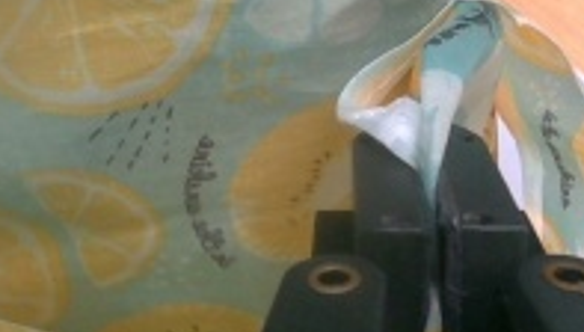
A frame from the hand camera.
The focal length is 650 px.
Q1. Which of the surface at (395,7) and the surface at (294,318) is at the greater distance from the camera?
A1. The surface at (395,7)

Q2. Looking at this photo, would you say the surface at (336,16) is nearer to the camera than the surface at (558,303)? (yes/no)
A2. No

Q3. checking depth order, the surface at (532,13) or the surface at (250,13) nearer the camera?
A3. The surface at (250,13)

Q4. Given 15 cm, is the surface at (496,277) nearer the camera than that? (yes/no)
A4. Yes

Q5. Estimate how far the surface at (336,16) lies from the surface at (558,303) in the physical scene.
A5. 6.3 cm

